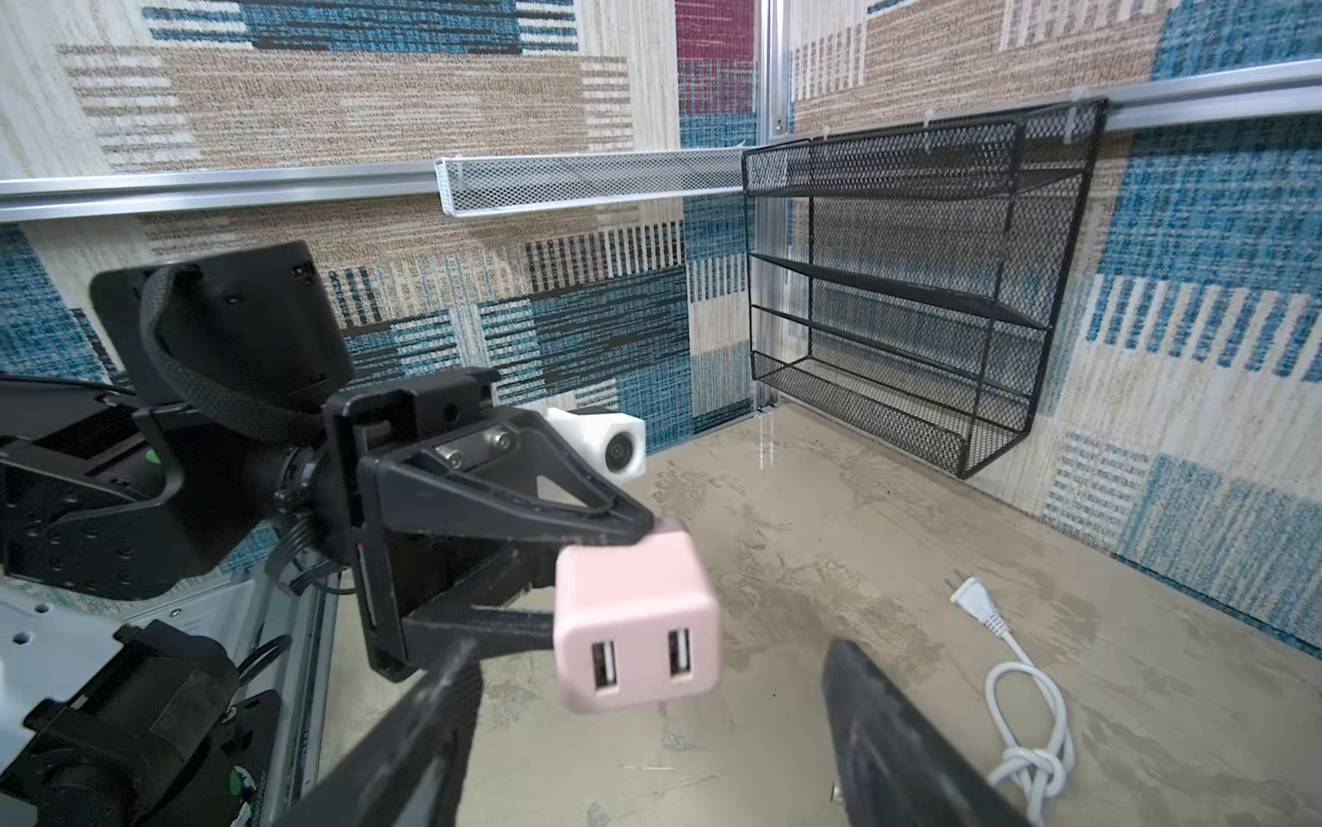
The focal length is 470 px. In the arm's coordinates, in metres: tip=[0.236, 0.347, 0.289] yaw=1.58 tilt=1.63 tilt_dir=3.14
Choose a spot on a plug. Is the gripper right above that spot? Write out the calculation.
Plug: at (635, 635)
Spot straight below the gripper: below the image
Offset right in the image ≈ -0.003 m
Offset up in the image ≈ 0.014 m
Image right, in the arm's axes = (cos(yaw), sin(yaw)) = (cos(1.58), sin(1.58)) = (-0.009, 1.000)
Image up, in the arm's axes = (-sin(yaw), cos(yaw)) = (-1.000, -0.009)
Move = offset right * image right + offset up * image up = -0.003 * (-0.009, 1.000) + 0.014 * (-1.000, -0.009) = (-0.014, -0.003) m
New position = tip + move = (0.236, 0.347) + (-0.014, -0.003) = (0.222, 0.344) m
Length of the move = sqrt((-0.014)^2 + (-0.003)^2) = 0.014 m
Lined up (within 0.02 m)? 0.014 < 0.02, so yes
